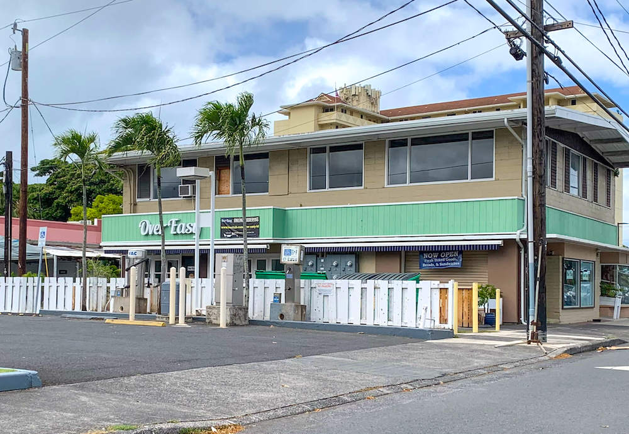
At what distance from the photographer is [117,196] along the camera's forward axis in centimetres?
5719

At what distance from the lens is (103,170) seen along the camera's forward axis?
25.1 meters

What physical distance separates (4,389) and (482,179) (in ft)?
56.8

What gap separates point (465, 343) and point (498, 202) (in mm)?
6785

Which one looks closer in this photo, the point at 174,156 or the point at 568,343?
the point at 568,343

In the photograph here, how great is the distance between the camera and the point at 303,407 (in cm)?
941

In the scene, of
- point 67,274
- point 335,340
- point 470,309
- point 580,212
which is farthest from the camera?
point 67,274

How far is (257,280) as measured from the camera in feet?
70.1

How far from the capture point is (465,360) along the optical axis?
14.2m

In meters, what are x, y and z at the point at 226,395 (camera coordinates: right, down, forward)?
(-1.06, 2.16, 9.85)

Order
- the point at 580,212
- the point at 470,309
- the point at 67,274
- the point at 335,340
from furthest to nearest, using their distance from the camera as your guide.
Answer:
the point at 67,274
the point at 580,212
the point at 470,309
the point at 335,340

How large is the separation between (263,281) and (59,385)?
1160cm

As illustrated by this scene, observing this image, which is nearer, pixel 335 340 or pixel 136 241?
pixel 335 340

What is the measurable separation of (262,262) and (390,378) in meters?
16.4

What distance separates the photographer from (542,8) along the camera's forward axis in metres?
17.8

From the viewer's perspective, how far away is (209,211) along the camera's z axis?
90.3 feet

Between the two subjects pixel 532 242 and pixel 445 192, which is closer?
pixel 532 242

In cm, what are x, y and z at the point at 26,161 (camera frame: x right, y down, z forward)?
(-975, -187, 2753)

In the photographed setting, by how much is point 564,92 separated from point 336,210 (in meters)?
57.7

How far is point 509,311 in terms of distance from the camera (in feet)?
75.6

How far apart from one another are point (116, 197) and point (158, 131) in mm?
35343

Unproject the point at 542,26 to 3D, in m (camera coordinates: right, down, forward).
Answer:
(4.97, -4.15, 17.72)

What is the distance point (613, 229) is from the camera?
29391mm
